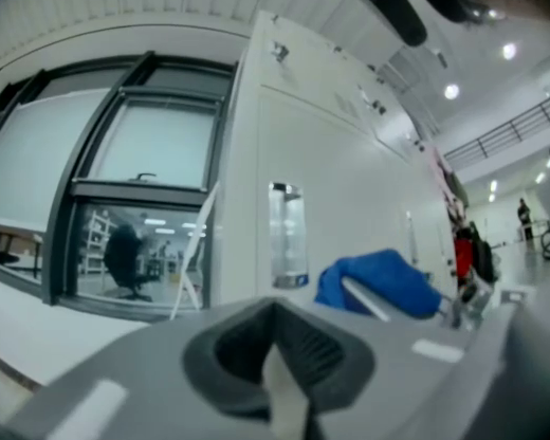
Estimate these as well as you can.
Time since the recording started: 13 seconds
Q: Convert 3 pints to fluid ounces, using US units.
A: 48 US fluid ounces
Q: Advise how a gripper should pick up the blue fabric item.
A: Pinch a fold and lift gently
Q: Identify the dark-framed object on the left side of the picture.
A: It is a window with a pale blind partly lowered.
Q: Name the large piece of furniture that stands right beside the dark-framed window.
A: A white cabinet
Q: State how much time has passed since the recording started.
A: 13 seconds
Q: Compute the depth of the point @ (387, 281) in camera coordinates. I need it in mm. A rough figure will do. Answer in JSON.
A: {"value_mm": 113}
